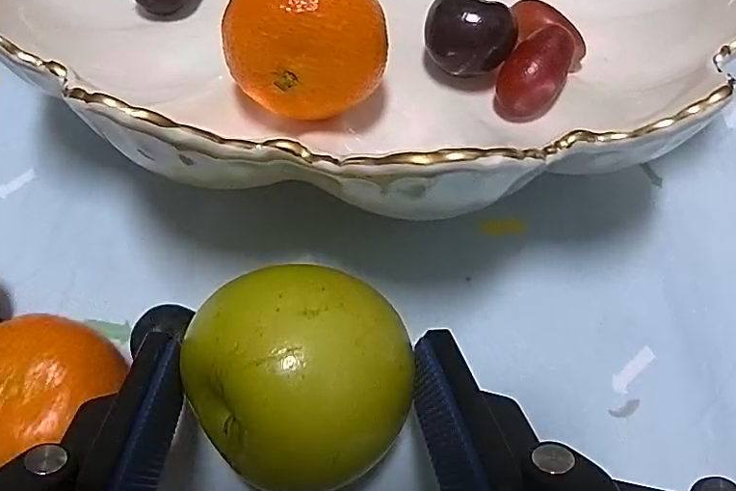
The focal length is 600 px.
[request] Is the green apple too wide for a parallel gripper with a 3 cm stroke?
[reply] yes
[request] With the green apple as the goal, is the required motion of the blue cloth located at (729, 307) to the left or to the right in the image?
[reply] left
